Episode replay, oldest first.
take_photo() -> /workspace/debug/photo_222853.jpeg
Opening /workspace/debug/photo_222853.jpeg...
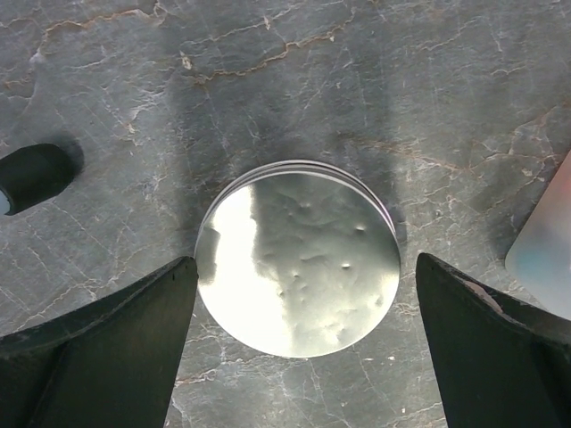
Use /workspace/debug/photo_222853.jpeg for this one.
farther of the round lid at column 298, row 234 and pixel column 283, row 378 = pixel column 283, row 378
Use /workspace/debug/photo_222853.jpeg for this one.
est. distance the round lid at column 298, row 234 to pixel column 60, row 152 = 94 millimetres
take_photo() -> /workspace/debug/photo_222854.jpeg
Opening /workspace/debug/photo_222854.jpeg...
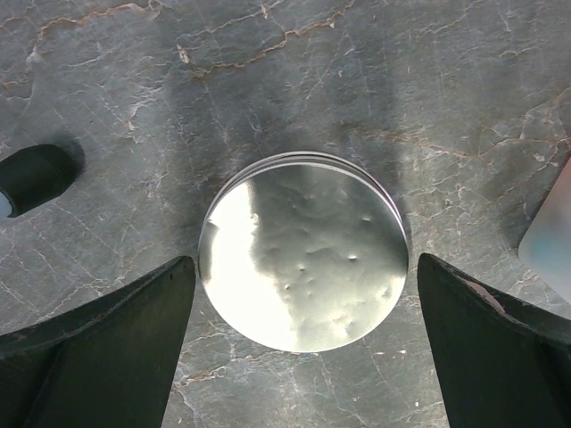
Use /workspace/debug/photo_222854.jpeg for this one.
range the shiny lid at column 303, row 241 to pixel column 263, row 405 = 95 millimetres
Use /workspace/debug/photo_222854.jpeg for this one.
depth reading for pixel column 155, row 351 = 114 millimetres
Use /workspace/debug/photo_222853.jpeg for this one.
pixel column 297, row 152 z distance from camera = 150 millimetres
